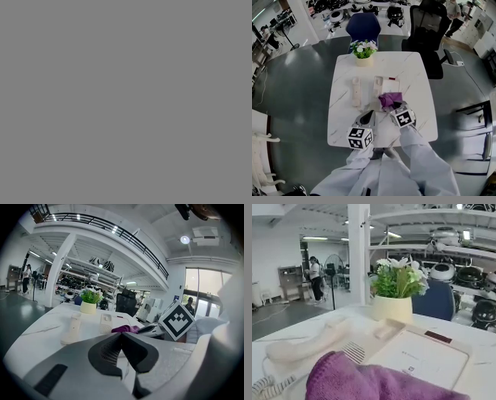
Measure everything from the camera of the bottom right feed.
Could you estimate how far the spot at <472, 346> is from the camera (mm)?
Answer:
It's about 290 mm away.
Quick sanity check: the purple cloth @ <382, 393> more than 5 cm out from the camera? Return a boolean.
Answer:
true
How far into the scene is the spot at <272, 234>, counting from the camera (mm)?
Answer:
Estimated at 4016 mm.
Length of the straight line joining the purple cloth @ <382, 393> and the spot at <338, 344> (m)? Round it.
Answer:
Best guess: 0.22 m.
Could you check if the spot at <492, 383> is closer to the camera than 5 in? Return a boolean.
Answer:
false
